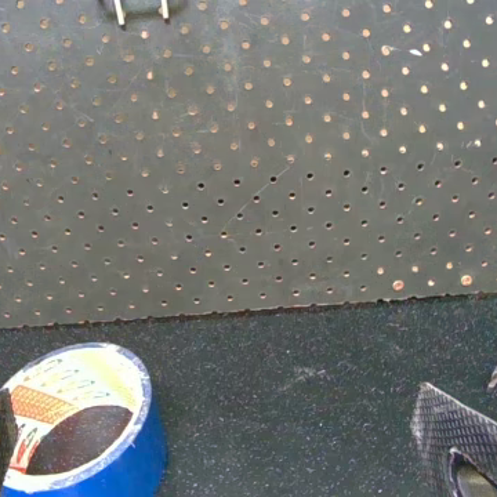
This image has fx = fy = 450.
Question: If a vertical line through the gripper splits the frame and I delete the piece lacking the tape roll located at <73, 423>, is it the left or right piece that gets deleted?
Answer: right

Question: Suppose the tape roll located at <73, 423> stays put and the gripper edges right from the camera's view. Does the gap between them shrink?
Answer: no

